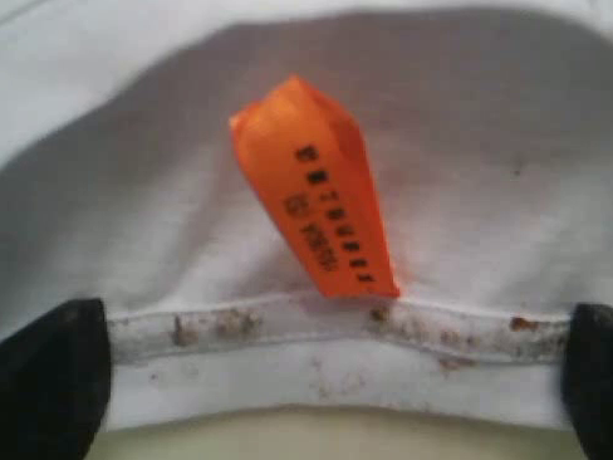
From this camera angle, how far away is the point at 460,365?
11.8 cm

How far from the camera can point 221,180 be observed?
0.357 ft

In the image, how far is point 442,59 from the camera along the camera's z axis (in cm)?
9.5

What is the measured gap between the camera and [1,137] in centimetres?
10.1

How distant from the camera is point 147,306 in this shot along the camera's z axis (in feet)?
0.39

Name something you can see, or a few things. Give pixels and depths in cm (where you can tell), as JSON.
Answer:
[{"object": "orange tag", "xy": [314, 192]}, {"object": "collar", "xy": [339, 331], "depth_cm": 12.0}]

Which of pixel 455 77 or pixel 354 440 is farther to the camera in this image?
pixel 354 440

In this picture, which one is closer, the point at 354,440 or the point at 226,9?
the point at 226,9

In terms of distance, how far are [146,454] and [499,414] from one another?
0.231 ft

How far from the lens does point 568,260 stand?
109 millimetres

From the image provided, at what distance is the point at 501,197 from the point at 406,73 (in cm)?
2.8

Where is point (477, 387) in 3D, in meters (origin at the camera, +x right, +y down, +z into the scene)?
(0.033, 0.030, 0.120)

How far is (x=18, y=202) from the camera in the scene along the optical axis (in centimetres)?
10.8

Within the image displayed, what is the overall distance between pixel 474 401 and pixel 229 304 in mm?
50

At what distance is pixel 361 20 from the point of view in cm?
9.2

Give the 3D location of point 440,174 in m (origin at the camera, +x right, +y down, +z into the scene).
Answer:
(0.023, -0.010, 0.107)

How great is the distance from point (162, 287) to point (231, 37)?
4.9 centimetres
